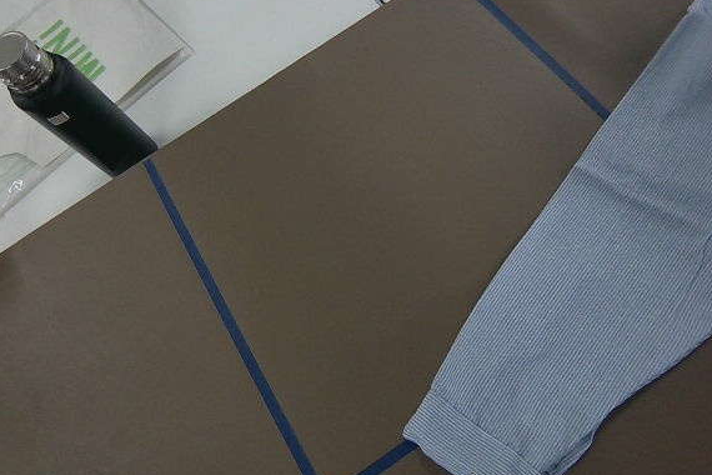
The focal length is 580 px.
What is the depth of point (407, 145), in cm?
57.8
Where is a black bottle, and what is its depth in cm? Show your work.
Pixel: (46, 86)
Edges: (46, 127), (88, 80)
Size in pixels = sqrt((88 - 46)^2 + (127 - 80)^2) = 63 px
Real size: about 6.6 cm
Depth = focal length * real size / size in pixels = 580 * 6.6 / 63 = 60.8 cm
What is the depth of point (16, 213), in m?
0.748
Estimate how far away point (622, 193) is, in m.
0.516
